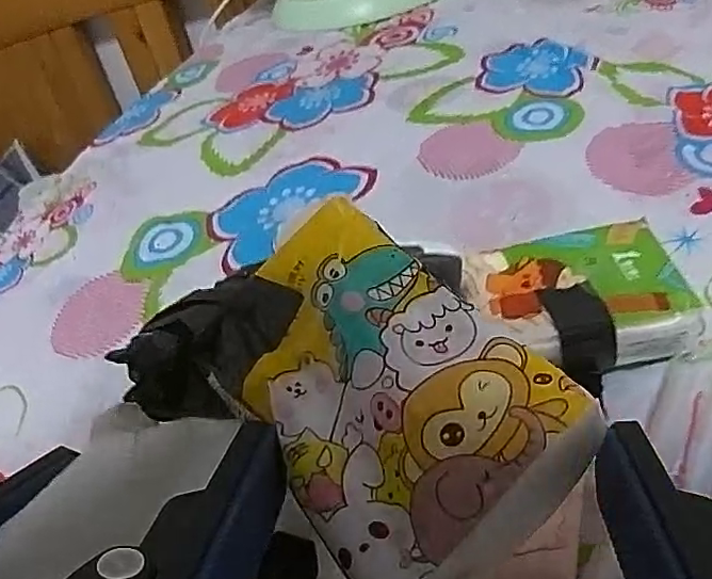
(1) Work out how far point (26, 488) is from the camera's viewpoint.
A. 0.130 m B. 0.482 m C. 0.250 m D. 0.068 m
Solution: A
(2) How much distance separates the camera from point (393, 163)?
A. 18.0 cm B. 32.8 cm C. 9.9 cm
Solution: B
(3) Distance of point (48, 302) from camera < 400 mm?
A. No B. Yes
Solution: B
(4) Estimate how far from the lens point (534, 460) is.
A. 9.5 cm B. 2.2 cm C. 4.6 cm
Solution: A
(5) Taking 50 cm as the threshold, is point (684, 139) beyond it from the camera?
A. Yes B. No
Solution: B
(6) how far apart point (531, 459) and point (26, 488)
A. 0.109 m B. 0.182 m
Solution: A
